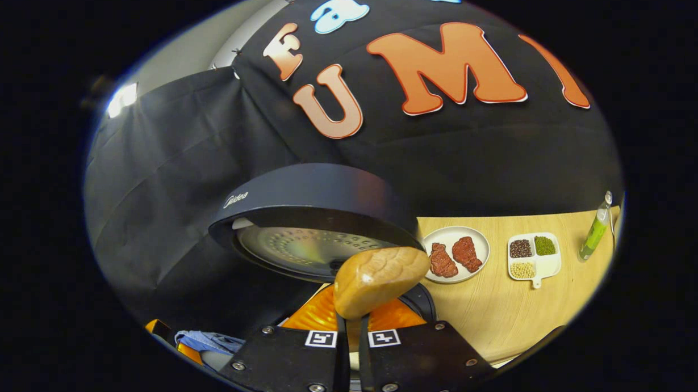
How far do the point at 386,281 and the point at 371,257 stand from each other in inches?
0.66

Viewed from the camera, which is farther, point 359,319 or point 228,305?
point 228,305

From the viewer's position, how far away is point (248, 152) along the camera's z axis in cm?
77.9

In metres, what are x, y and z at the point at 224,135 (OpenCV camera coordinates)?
(-0.640, -0.358, 0.727)

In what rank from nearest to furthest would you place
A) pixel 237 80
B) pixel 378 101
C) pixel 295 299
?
1. pixel 378 101
2. pixel 237 80
3. pixel 295 299

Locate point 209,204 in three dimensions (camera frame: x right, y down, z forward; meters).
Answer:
(-0.631, 0.039, 0.646)

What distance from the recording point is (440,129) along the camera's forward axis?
17.23 inches

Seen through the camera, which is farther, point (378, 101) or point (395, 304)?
point (378, 101)

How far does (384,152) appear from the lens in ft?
1.98

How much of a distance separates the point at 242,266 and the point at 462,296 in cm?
90.2

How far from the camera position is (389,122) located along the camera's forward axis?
52.2 cm

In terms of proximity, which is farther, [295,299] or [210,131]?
[295,299]

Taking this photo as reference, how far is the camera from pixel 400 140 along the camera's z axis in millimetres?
544

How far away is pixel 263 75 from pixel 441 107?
76.2 cm

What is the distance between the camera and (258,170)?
825 mm

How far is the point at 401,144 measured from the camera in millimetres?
552

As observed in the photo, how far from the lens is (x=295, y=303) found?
847mm

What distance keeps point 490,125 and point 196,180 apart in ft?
3.68

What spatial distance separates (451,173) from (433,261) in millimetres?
309

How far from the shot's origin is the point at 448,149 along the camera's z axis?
464mm

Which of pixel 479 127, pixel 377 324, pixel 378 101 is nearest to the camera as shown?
pixel 377 324

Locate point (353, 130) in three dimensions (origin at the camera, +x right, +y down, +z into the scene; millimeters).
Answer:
(16, -265, 616)

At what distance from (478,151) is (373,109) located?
35.4 centimetres
